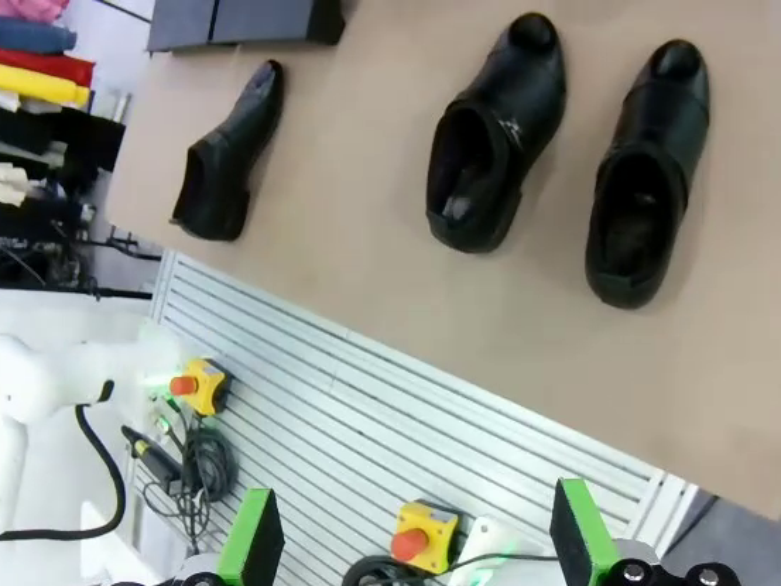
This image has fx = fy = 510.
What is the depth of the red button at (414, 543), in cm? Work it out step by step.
Actual span: about 4.9 cm
Opposite edges: (391, 550), (428, 540)
Span in the image = sqrt((428 - 391)^2 + (550 - 540)^2) = 38 px
Distance = focal length * actual span / span in the image = 510 * 4.9 / 38 = 65.8 cm
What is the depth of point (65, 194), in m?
2.663
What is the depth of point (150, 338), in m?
0.951
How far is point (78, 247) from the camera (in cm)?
264.3
